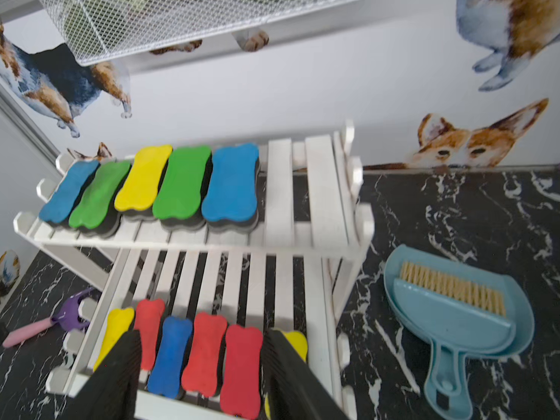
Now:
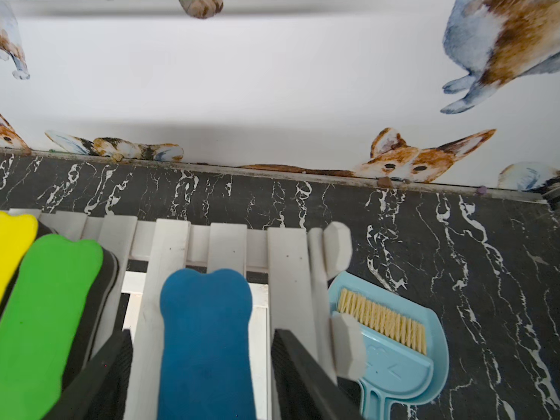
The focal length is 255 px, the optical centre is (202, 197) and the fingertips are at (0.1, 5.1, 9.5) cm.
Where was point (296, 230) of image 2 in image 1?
[322, 137]
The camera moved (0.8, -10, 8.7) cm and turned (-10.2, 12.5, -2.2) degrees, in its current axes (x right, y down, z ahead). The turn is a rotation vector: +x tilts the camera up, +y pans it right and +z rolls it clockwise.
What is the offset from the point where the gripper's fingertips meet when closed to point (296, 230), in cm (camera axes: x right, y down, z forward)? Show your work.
Match in image 1: (322, 137)
Lens distortion: small
Without the rotation = (322, 137) rotated by (10.2, -12.5, 2.2) degrees = (267, 97)
Disparity in y = 97 - 230 = -133 px
Pixels from centre = 97 - 197 = -100 px
Depth = (focal length * move down - pixels from centre * move ahead) / disparity = (255 * (-10) - (-100) * 8.7) / (-133) = (-2550 - (-870)) / (-133) = -1680 / (-133) = 12.6 cm
Right of the camera = (x - centre x) * depth / focal length = (296 - 202) * 12.6 / 255 = 4.6 cm
Down from the camera = (y - centre y) * depth / focal length = (230 - 197) * 12.6 / 255 = 1.6 cm
Offset = (right, down, depth) - fingertips = (4.6, 1.6, 12.6) - (0.1, 5.1, 9.5) = (4.5, -3.5, 3.1) cm
If I closed now, would that point be between the fingertips? no
